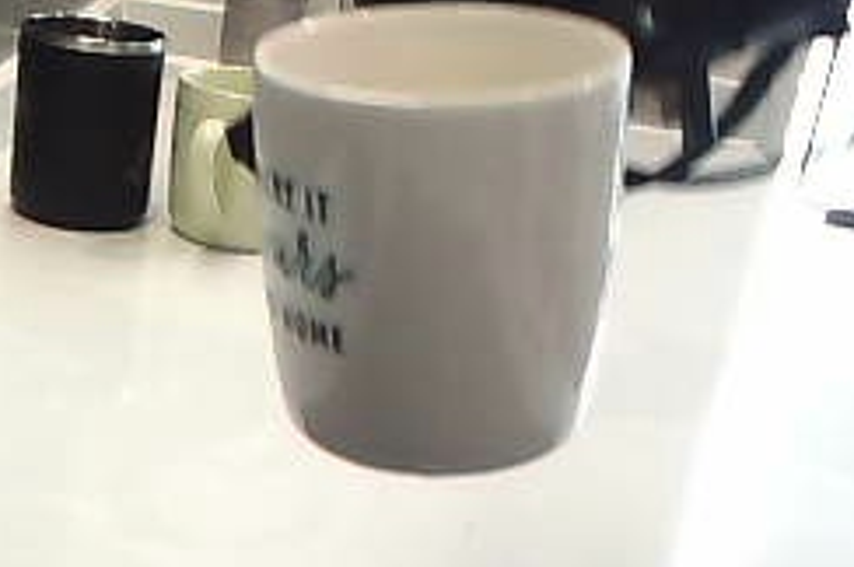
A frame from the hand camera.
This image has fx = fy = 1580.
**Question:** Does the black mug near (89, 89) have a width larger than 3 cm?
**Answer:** yes

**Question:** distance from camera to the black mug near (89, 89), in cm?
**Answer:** around 88.4 cm

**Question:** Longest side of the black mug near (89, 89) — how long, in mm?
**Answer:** around 120 mm

